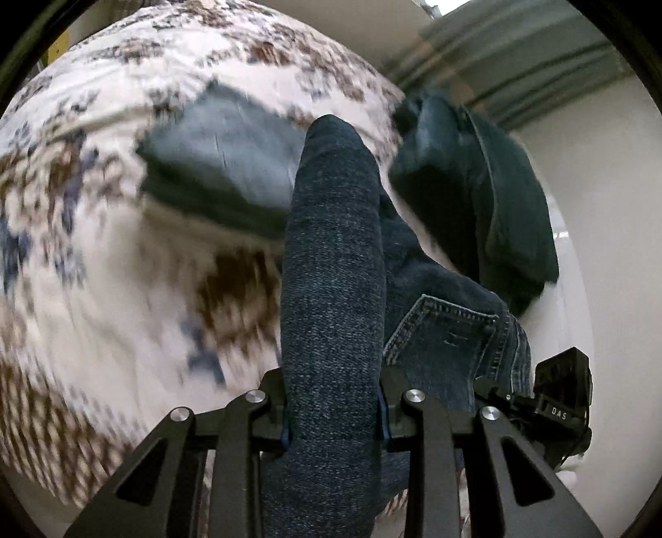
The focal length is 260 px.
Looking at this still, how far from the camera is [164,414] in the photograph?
237mm

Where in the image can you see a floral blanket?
[104, 248]

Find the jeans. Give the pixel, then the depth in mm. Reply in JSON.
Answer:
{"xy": [331, 290], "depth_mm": 90}

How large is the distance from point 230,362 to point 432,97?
42.99 inches

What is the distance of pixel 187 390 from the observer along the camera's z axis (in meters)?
0.269

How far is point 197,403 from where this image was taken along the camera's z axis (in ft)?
0.891

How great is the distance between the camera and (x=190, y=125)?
23.2 cm

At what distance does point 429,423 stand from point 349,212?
0.084m

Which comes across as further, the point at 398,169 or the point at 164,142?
the point at 398,169

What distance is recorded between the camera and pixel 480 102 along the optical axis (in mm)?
1095

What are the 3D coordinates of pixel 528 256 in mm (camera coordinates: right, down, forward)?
(600, -73, 609)

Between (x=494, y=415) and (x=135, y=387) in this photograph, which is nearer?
(x=494, y=415)

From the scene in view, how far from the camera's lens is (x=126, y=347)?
23.3cm

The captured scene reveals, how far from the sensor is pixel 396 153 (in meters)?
0.778

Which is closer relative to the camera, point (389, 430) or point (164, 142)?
point (389, 430)

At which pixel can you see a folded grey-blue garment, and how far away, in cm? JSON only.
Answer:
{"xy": [219, 153], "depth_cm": 25.4}

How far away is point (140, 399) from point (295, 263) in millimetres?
303

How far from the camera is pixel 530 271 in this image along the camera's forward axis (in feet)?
2.106

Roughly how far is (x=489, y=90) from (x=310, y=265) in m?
1.760

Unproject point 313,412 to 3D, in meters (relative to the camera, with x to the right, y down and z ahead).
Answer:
(-0.006, 0.043, 0.076)
